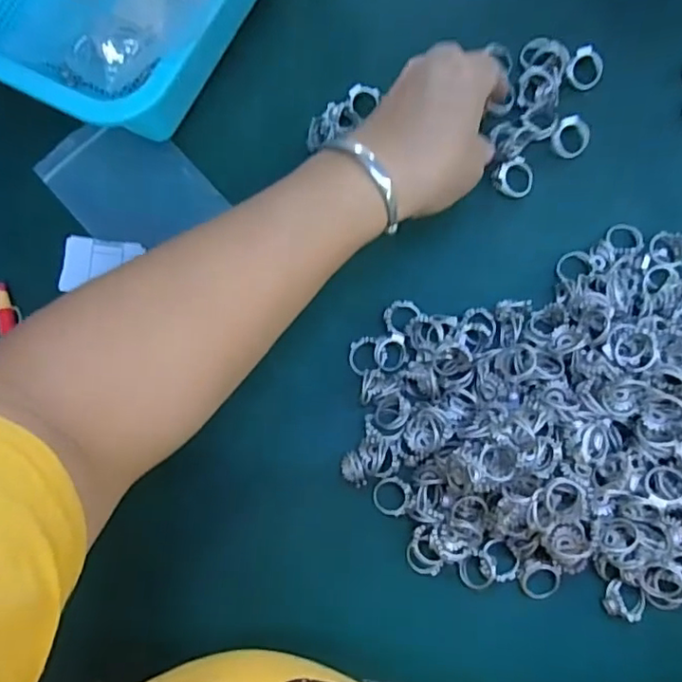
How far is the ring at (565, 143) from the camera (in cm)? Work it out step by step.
Opposite edges: (570, 115), (570, 160)
Real size: about 2.8 cm
Size in the image = 160 - 115 = 45 px
Focal length: about 580 px
Distance from the camera = focal length * real size / size in the image = 580 * 2.8 / 45 = 36.1 cm
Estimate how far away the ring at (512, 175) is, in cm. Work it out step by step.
Opposite edges: (517, 155), (517, 199)
Real size: about 2.7 cm
Size in the image = 199 - 155 = 44 px
Distance from the camera = focal length * real size / size in the image = 580 * 2.7 / 44 = 35.6 cm
